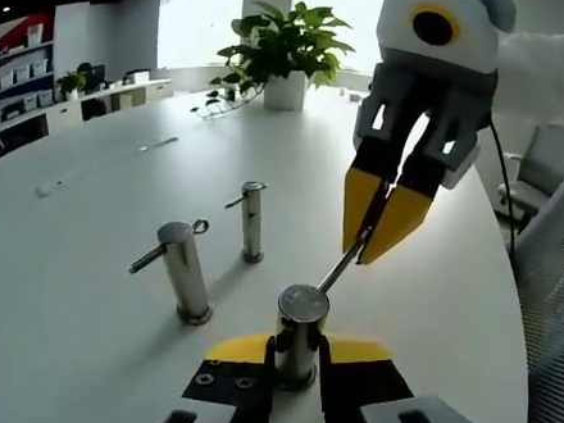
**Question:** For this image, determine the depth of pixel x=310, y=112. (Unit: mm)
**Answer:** 803 mm.

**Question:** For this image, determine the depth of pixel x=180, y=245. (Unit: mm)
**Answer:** 127 mm.

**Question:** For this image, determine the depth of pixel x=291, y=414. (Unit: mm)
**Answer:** 110 mm.

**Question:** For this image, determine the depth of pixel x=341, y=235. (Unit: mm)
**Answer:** 250 mm.

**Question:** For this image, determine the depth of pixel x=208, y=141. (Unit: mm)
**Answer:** 486 mm.

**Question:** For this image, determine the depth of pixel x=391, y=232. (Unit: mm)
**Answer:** 130 mm.

